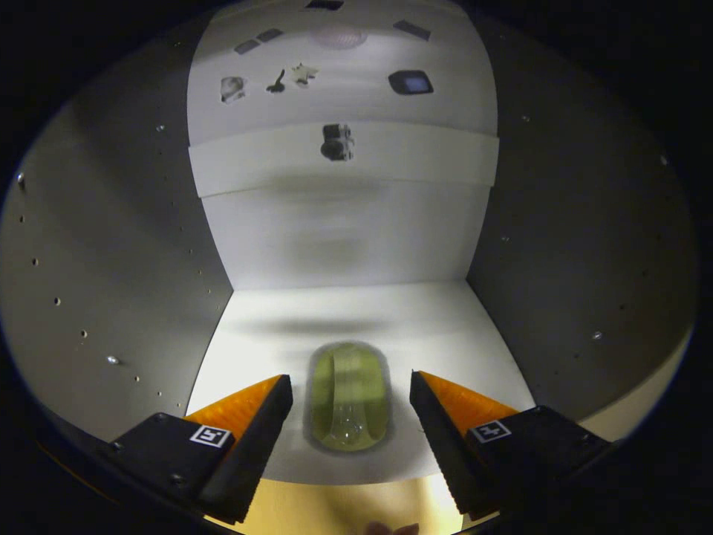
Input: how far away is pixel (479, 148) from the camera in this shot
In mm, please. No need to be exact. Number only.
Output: 212
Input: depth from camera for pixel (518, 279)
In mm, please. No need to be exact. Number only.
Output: 214
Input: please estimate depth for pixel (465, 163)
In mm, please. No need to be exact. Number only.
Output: 225
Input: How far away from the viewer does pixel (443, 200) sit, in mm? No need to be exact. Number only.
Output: 254
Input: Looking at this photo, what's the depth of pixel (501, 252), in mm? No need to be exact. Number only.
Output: 241
